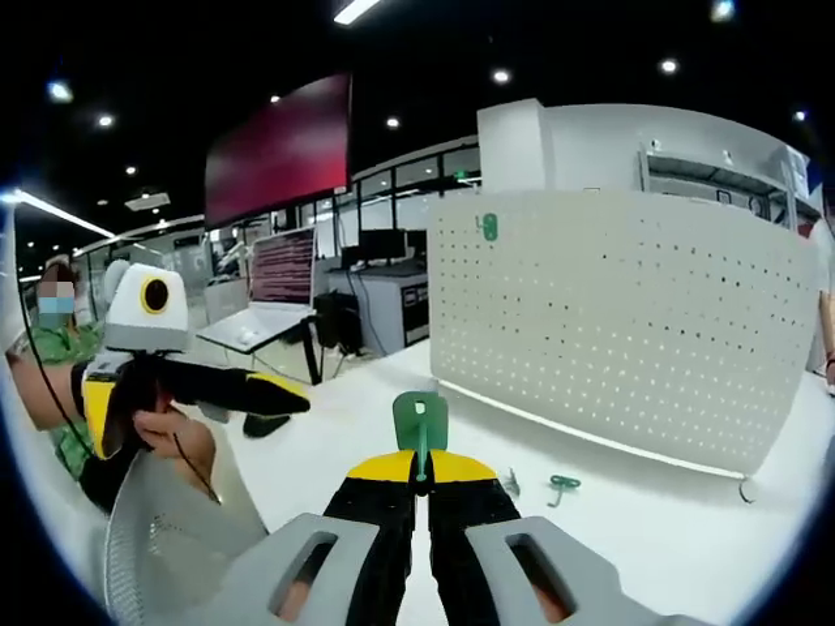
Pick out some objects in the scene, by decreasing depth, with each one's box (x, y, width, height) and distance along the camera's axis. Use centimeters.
- black computer monitor: [407, 230, 21, 27], 389.9 cm
- black computer monitor: [359, 230, 47, 31], 292.2 cm
- black computer monitor: [341, 245, 22, 25], 285.0 cm
- laptop: [197, 226, 119, 127], 75.9 cm
- large red screen: [205, 74, 145, 154], 53.6 cm

